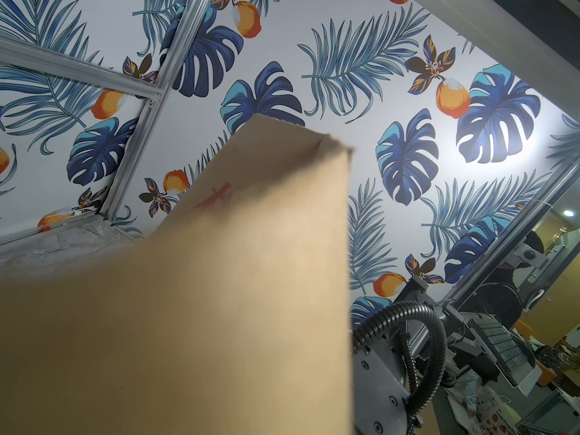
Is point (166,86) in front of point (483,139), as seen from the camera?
no
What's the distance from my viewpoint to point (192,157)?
about 758mm
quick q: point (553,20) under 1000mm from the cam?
no
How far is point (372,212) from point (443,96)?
about 337mm
